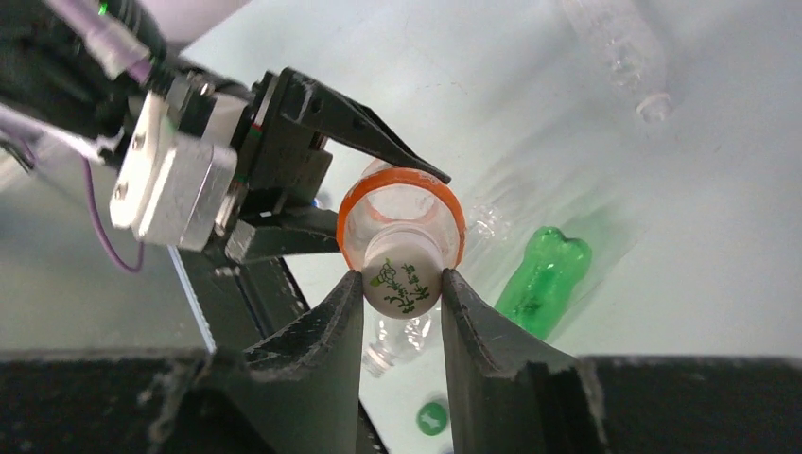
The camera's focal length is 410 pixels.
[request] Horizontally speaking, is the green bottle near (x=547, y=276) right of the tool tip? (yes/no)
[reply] Yes
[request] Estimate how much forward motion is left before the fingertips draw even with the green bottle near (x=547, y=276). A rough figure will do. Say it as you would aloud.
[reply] Thirteen centimetres
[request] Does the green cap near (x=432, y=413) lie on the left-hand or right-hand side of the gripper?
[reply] Right
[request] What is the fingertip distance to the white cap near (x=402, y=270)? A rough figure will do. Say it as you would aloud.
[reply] One centimetre
